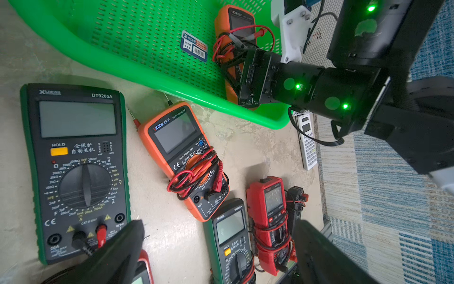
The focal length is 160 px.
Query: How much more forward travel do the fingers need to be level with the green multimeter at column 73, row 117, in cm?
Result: 9.6 centimetres
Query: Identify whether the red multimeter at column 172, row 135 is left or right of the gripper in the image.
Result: Left
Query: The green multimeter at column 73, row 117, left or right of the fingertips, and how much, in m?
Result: Left 0.154 metres
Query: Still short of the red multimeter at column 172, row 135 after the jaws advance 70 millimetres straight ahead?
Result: Yes
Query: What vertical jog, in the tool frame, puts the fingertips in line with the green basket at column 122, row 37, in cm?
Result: Up 10.5 centimetres
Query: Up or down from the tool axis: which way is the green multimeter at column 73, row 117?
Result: Up
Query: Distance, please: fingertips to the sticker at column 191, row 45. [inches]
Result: 11.0 inches
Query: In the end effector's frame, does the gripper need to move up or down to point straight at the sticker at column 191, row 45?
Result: Up
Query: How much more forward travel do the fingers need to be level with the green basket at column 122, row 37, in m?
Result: 0.187 metres
